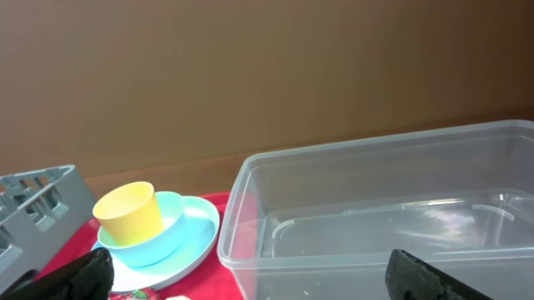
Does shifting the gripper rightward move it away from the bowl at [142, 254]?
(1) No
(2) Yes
2
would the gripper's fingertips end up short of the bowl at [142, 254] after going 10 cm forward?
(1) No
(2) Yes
2
